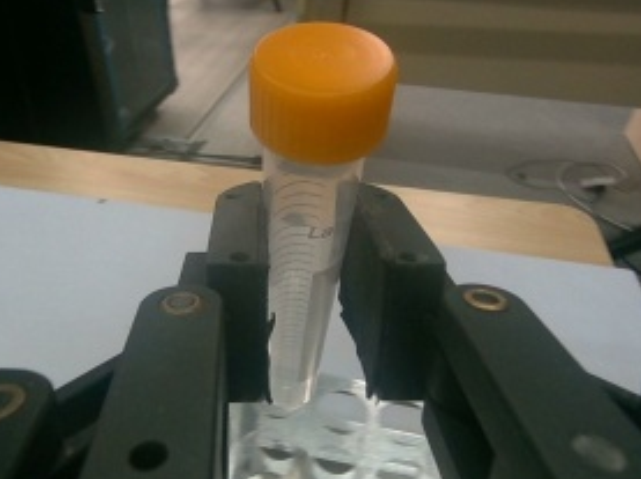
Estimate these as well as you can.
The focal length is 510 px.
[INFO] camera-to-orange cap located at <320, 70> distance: 6 centimetres.
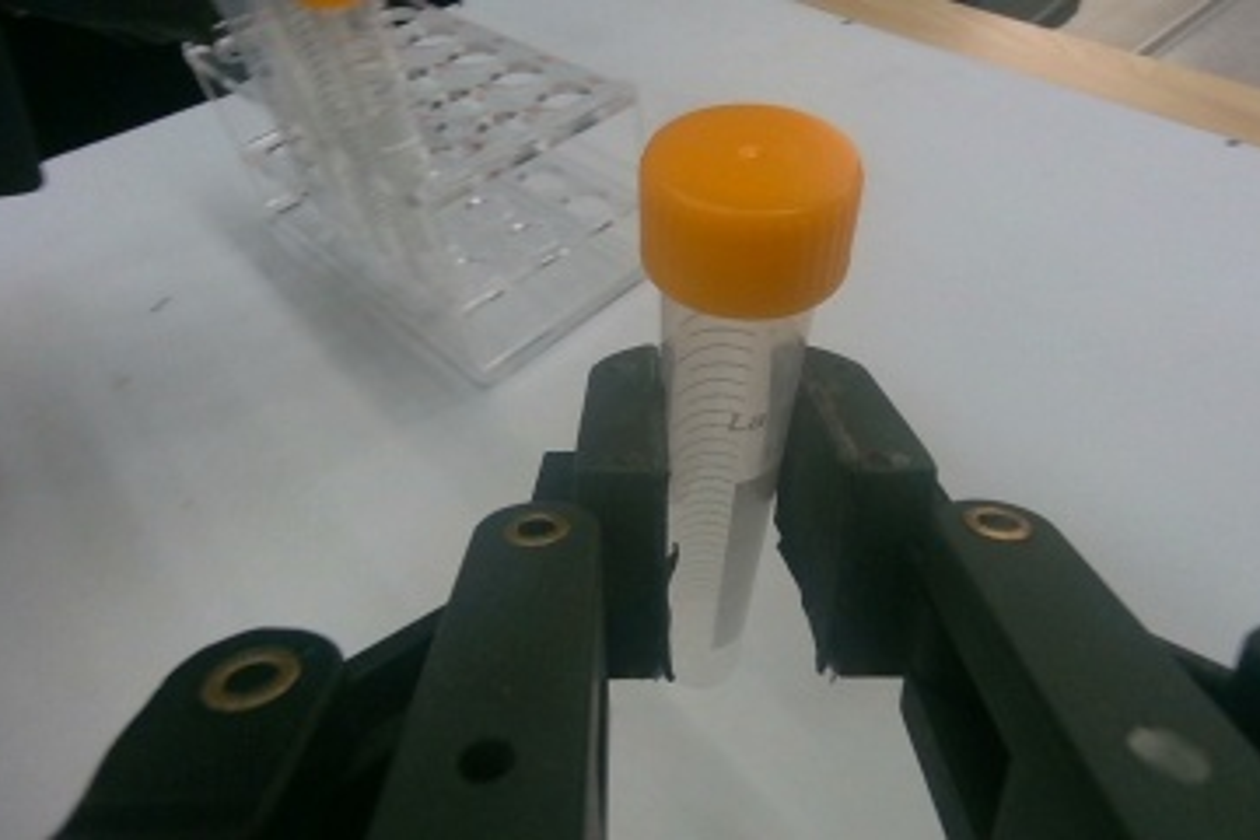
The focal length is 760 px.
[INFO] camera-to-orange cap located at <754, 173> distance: 6 centimetres.
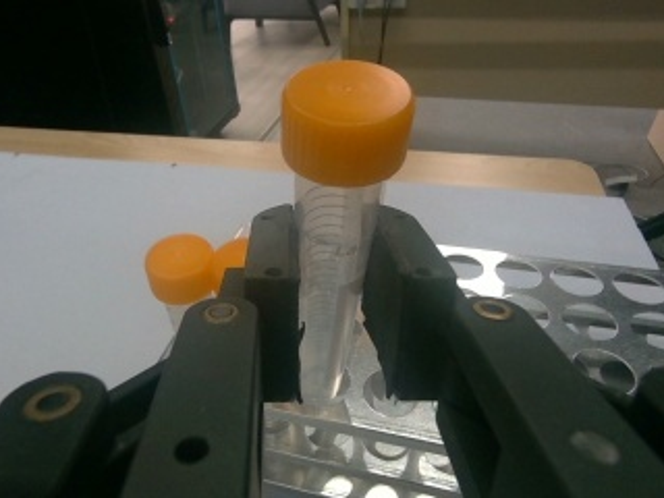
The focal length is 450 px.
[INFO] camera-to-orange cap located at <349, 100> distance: 6 centimetres.
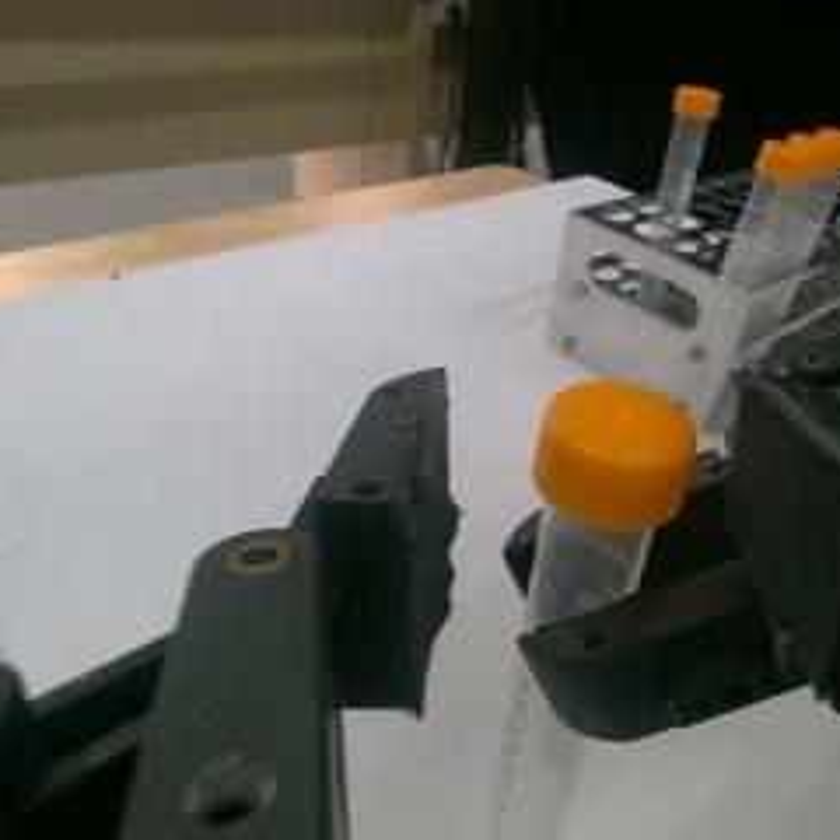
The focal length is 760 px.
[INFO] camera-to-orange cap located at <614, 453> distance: 10 centimetres.
